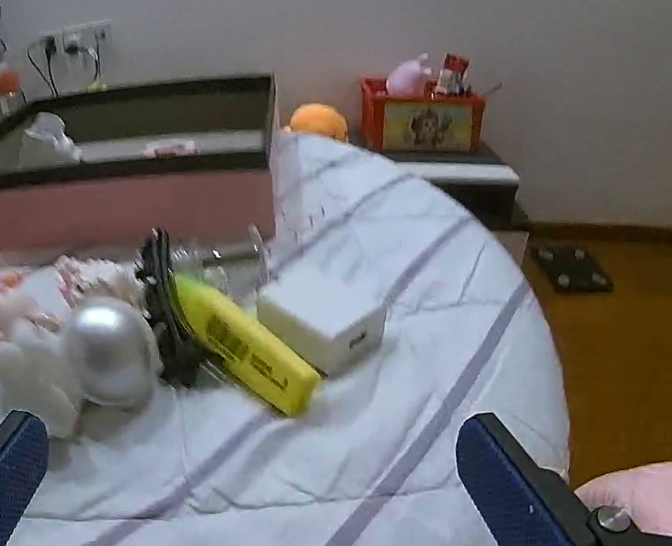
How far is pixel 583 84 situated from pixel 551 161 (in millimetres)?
301

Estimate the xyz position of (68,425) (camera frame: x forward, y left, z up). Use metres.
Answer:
(0.159, 0.100, -0.059)

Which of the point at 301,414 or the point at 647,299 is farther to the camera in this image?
the point at 647,299

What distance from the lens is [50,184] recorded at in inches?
10.63

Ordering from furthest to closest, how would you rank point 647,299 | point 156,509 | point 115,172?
point 647,299 → point 115,172 → point 156,509

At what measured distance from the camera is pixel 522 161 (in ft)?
5.165

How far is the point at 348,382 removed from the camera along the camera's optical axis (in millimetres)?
204

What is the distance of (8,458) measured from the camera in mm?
76

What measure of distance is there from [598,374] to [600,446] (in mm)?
247

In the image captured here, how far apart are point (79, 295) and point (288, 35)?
1.282m

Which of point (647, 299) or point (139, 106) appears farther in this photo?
point (647, 299)

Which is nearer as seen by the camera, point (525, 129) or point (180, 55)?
point (180, 55)

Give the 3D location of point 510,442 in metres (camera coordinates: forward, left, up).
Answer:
(0.095, -0.038, -0.035)

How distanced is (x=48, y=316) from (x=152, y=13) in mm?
1308

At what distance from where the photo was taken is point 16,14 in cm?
110.2

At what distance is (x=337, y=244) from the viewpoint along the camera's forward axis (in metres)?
0.296

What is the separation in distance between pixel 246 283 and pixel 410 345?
93mm

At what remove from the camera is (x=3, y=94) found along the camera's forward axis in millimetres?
1118

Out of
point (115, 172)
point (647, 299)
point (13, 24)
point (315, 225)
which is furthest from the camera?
point (647, 299)

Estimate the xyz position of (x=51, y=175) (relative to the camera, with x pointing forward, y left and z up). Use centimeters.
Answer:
(26.8, 17.8, 6.4)

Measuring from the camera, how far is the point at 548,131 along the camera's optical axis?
4.992 feet

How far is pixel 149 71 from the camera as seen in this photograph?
128.5 cm

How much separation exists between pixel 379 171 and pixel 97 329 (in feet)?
0.903
